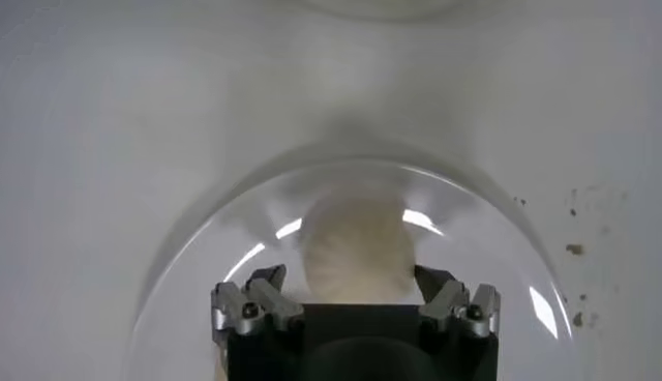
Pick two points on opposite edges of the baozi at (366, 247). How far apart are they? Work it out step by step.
Real size ≈ 8.4 cm
Edge pixels: (299, 247), (414, 247)
Apparent size = 414 − 299 = 115 px
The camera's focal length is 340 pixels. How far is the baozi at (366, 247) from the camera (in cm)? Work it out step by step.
Distance = focal length × real size ÷ apparent size = 340 × 8.4 ÷ 115 = 24.8 cm
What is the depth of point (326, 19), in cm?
25.8
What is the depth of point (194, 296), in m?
0.227
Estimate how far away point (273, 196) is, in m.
0.231
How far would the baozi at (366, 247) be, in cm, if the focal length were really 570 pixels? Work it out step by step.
Distance = focal length × real size ÷ apparent size = 570 × 8.4 ÷ 115 = 41.6 cm
